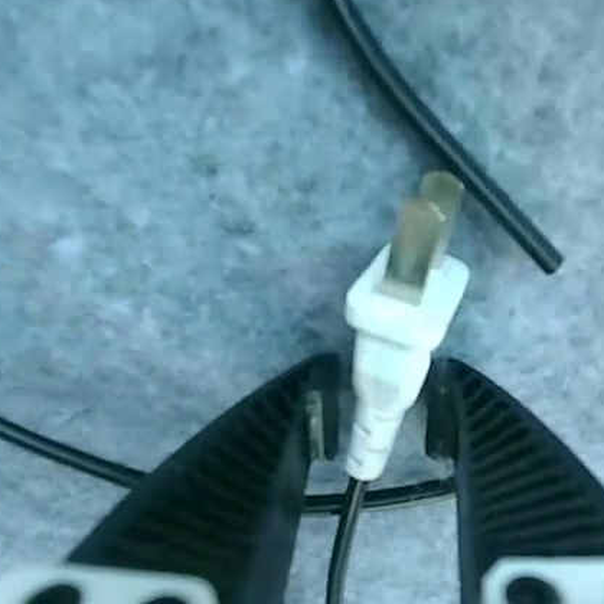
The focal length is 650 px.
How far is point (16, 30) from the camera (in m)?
0.091
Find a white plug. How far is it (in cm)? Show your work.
Location: (404, 300)
Opposite edges: (346, 301), (440, 343)
Apparent size = √((440 - 346)² + (343 - 301)²) = 103 px
Actual size ≈ 1.5 cm
Distance from the camera = focal length · actual size / apparent size = 650 · 1.5 / 103 = 9.5 cm
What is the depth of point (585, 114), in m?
0.096
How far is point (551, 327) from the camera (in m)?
0.113
